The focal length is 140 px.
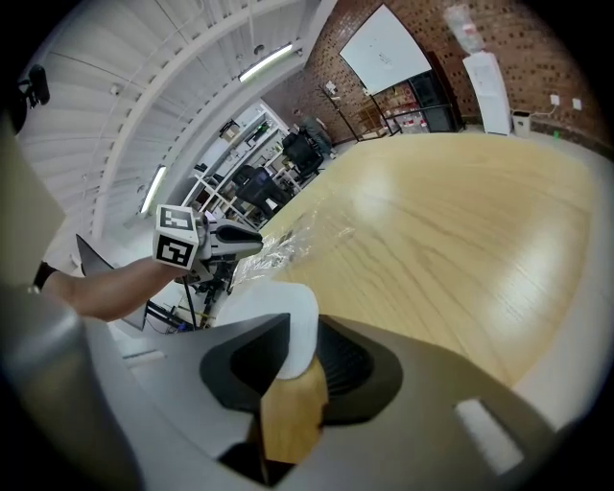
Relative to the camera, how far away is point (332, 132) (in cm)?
423.3

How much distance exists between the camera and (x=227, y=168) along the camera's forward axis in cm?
339.9

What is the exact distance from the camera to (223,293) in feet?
9.066

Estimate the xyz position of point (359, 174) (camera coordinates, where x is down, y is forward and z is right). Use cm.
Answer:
(-16.2, 31.0, 12.8)

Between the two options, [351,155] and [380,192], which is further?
[351,155]

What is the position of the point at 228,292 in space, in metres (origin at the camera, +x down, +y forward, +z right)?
(0.918, 2.445, -1.416)

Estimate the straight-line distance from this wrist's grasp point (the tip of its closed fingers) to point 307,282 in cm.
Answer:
9.8

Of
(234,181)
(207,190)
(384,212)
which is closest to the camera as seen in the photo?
(384,212)

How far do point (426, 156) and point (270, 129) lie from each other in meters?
3.296

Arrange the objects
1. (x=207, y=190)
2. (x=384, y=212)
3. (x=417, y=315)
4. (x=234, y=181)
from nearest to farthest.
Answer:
1. (x=417, y=315)
2. (x=384, y=212)
3. (x=234, y=181)
4. (x=207, y=190)

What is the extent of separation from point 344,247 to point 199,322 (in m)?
3.649

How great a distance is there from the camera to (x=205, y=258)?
21.4 centimetres

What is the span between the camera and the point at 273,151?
2.743m

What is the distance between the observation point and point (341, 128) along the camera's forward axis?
369.9 cm

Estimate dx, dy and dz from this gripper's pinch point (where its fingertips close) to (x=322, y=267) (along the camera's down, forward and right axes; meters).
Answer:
(-0.018, 0.097, 0.033)

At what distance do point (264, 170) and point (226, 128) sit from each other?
6.113ft

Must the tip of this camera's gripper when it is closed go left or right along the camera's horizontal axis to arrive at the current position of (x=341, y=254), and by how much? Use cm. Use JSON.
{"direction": "right", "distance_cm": 5.7}

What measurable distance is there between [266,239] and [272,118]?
3.107m

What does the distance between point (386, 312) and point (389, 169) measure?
0.258 m

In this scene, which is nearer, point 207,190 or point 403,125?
point 403,125

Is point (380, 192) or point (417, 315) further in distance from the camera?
point (380, 192)

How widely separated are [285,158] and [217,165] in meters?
1.550

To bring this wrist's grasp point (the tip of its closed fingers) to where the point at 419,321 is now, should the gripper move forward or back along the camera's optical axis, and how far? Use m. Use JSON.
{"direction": "back", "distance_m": 0.020}

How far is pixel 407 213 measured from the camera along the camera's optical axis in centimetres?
15.7

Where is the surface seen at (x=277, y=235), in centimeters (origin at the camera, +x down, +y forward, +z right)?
(-2.1, 40.2, -7.6)

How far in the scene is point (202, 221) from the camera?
0.224 meters

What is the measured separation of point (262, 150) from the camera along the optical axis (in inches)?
112.67
